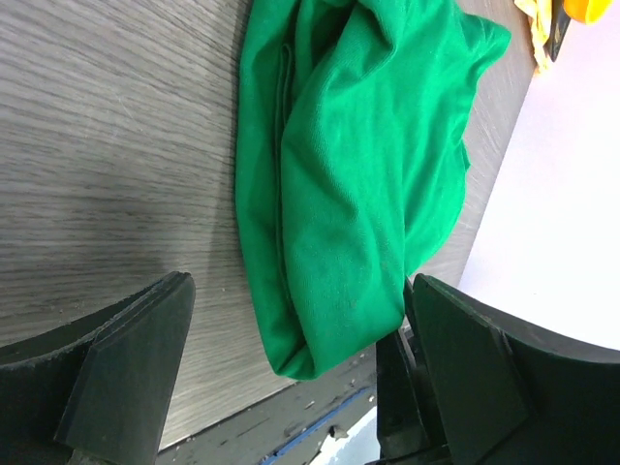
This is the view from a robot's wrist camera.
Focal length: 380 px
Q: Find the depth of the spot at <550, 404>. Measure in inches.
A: 2.6 in.
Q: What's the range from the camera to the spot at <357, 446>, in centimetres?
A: 48.7 cm.
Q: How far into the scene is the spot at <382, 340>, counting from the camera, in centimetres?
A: 21.7 cm.
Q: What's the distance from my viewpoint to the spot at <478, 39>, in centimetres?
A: 23.5 cm.
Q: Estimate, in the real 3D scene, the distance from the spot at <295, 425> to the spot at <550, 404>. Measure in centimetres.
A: 27.8 cm.
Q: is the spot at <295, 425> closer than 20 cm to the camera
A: No.
